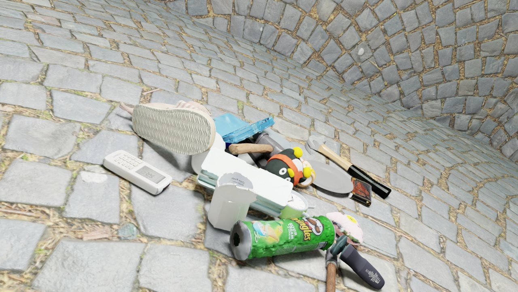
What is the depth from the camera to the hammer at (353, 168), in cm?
125.9
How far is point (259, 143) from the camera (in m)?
0.94
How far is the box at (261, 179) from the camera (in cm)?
81.0
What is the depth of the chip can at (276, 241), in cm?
73.1
